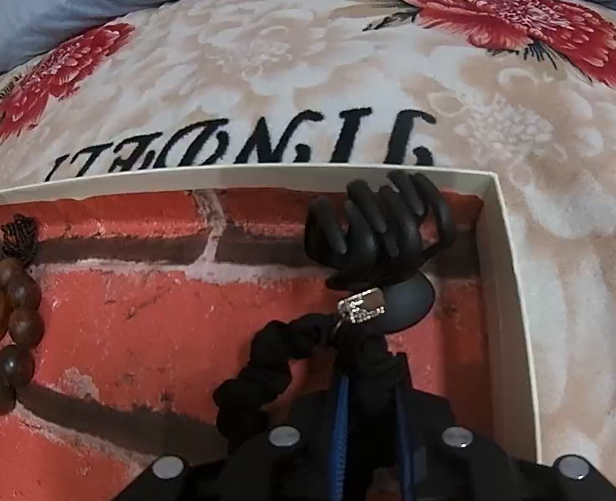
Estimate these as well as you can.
Query: how far away is pixel <607, 424> from the camera in this shot
Give it in cm.
Result: Depth: 9.6 centimeters.
Query: distance from camera to pixel <365, 149> in cm?
Result: About 19.2 centimeters.
Query: what is distance between pixel <342, 189> and pixel <365, 149>
Give it in cm.
Result: approx 5.4 centimeters
Query: Could you estimate how far pixel <406, 20> is from the camera in cm?
Result: I'd say 28.5 centimeters.
Query: Which has the larger depth value, pixel <342, 189> or pixel <138, 197>?
Result: pixel <138, 197>
